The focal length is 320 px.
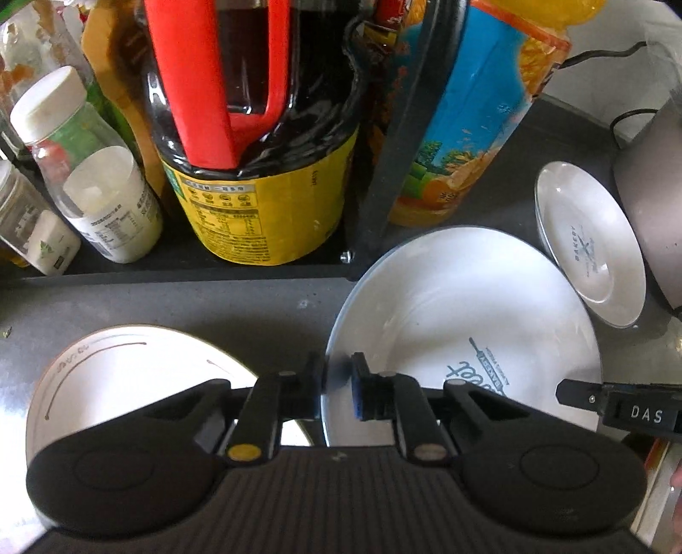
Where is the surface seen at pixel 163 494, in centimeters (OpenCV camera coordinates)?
(-3.2, 3.9, 4.2)

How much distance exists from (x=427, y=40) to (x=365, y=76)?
44 millimetres

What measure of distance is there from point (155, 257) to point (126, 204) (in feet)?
0.158

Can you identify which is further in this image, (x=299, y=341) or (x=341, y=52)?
(x=299, y=341)

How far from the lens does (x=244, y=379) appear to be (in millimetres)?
149

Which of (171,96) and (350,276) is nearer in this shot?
(171,96)

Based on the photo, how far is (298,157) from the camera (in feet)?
0.370

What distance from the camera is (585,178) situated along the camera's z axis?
0.255 m

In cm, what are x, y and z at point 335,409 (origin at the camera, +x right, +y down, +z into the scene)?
(-0.1, 5.9, 14.0)

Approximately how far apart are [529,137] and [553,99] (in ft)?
0.237

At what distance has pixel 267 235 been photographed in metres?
0.149

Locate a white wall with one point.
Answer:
(614, 25)

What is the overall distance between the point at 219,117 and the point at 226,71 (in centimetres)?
2.0

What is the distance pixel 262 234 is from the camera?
0.485 ft

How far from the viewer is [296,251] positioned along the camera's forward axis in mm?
173

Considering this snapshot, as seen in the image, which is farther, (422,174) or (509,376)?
(509,376)

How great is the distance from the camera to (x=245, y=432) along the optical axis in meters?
0.065

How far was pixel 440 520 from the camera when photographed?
0.040 metres
